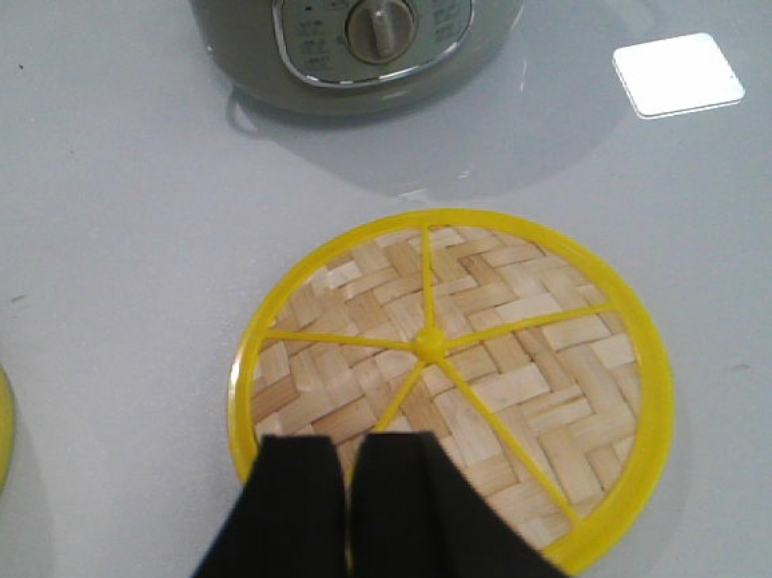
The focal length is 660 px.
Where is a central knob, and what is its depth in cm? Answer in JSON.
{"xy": [381, 26], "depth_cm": 38.6}
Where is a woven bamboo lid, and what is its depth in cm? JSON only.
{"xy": [473, 327], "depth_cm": 33.0}
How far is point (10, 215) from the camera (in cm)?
48.4
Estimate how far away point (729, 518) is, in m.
0.297
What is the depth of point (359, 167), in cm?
45.2
